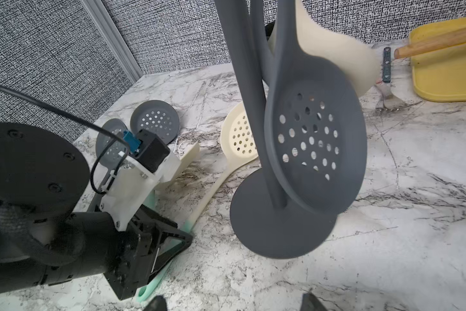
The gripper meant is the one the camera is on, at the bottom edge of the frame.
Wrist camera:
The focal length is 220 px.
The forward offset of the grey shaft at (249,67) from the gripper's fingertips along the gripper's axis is 11.8 cm.
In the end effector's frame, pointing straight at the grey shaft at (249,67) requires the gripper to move up.
